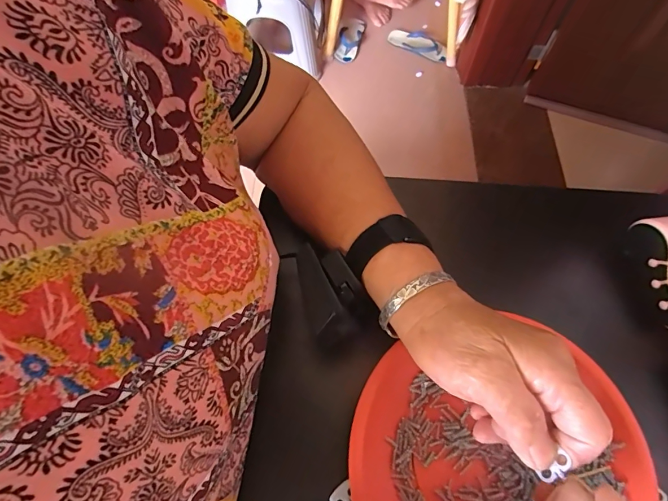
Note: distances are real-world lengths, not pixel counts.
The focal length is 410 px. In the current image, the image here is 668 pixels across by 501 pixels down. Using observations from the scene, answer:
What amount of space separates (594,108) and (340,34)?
0.960 m

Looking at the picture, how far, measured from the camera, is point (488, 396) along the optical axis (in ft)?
0.649

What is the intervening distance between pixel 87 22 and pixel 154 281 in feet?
0.387

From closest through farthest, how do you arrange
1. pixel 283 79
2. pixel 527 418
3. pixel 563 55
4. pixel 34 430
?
pixel 34 430, pixel 527 418, pixel 283 79, pixel 563 55

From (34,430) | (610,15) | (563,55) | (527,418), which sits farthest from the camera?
(563,55)

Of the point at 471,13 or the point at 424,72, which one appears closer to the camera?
the point at 471,13

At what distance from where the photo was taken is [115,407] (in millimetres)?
184

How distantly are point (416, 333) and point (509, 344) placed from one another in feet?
0.164

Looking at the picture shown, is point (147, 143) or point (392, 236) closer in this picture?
point (147, 143)

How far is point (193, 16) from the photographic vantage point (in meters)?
0.233

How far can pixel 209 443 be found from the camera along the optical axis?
0.733ft

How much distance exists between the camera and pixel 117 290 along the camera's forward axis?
0.617 feet

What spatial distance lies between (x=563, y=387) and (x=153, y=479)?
7.78 inches

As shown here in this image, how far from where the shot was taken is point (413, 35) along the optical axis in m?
1.524

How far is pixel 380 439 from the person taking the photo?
289 mm

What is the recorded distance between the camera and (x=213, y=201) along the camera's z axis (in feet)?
0.795

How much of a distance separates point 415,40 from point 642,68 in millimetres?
766

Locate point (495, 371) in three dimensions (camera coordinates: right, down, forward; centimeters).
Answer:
(7.8, 5.8, 19.6)

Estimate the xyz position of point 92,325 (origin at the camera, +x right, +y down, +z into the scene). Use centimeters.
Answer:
(-10.3, 3.2, 18.0)

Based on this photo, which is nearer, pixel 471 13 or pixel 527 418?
pixel 527 418

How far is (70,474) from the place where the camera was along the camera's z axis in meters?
0.173

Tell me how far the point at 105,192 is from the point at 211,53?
116 millimetres

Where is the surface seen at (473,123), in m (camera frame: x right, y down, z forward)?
(0.501, -0.457, 1.405)
